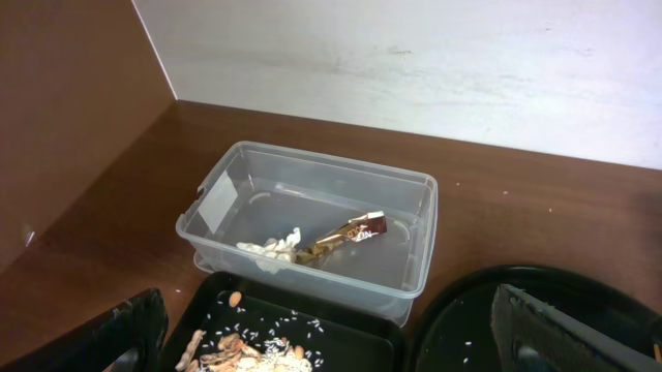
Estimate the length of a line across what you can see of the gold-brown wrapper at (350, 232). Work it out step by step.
Physical span ≈ 13.9 cm
Edges: (297, 253), (385, 219)
Apparent span = √((385 − 297)² + (253 − 219)²) = 94 px
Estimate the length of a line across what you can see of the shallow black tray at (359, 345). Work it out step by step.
Physical span ≈ 26.4 cm
Edges: (179, 322), (391, 322)
Apparent span = 391 − 179 = 212 px
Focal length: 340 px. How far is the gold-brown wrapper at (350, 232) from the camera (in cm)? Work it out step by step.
Depth = focal length × physical span / apparent span = 340 × 13.9 / 94 = 50.3 cm
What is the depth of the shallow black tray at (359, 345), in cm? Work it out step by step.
Depth = focal length × physical span / apparent span = 340 × 26.4 / 212 = 42.3 cm
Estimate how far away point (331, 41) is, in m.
0.60
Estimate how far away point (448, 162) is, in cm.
62.8
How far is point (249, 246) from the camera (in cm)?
46.4
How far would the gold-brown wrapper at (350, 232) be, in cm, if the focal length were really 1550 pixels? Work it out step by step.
Depth = focal length × physical span / apparent span = 1550 × 13.9 / 94 = 229.2 cm
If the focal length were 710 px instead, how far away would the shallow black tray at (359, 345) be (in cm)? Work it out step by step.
Depth = focal length × physical span / apparent span = 710 × 26.4 / 212 = 88.4 cm
